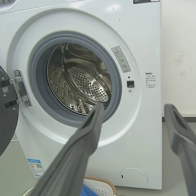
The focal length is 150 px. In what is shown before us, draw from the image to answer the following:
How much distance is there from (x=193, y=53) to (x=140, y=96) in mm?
649

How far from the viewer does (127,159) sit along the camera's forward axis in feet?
1.90

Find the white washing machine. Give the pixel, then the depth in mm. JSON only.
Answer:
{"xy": [139, 145], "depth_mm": 535}

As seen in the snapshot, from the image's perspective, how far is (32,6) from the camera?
1.628 feet

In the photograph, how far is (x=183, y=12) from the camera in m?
0.80

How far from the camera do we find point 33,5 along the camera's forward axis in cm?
49.4

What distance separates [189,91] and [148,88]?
67.7 centimetres

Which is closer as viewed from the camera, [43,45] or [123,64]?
[123,64]

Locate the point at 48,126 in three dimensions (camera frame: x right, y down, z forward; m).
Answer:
(-0.194, 0.113, 0.671)

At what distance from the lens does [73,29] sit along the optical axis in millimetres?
485

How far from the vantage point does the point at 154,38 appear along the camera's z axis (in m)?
0.39

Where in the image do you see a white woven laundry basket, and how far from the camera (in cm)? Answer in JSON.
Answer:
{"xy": [102, 185], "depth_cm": 56.6}

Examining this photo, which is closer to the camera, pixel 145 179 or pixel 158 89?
pixel 158 89

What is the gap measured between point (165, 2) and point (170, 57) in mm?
316

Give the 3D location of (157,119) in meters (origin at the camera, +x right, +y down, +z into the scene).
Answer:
(0.188, 0.069, 0.472)

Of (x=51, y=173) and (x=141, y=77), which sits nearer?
(x=51, y=173)

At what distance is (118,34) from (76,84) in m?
0.62

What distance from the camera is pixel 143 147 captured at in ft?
1.75

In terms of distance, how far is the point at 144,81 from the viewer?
44.1 cm
